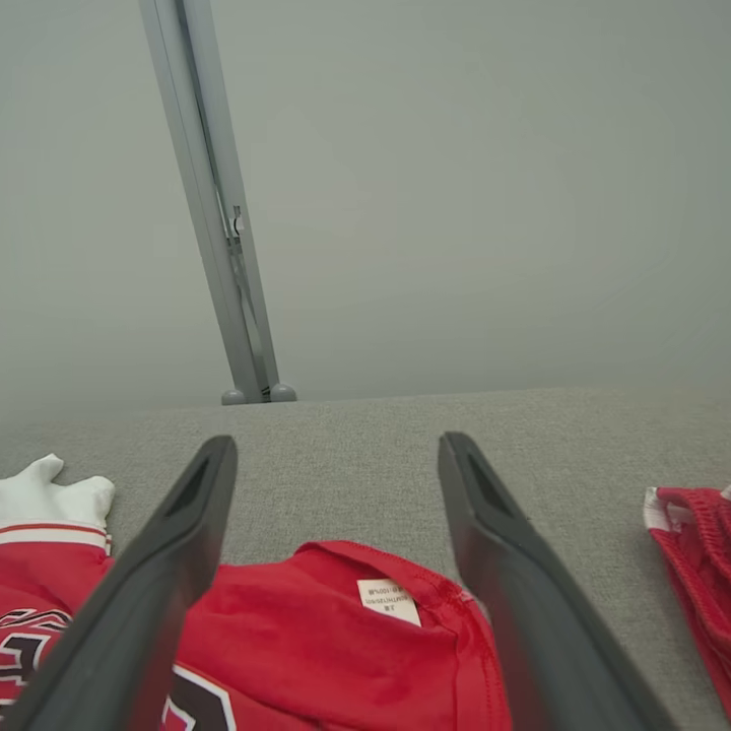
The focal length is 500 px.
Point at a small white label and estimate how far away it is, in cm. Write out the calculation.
Location: (384, 590)
Edges: (359, 587), (415, 607)
Size in pixels = √((415 − 359)² + (607 − 587)²) = 59 px
Physical size ≈ 2.8 cm
Distance = focal length × physical size / size in pixels = 500 × 2.8 / 59 = 23.7 cm
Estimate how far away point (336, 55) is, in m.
0.547
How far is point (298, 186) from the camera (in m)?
0.625
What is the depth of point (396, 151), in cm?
58.9
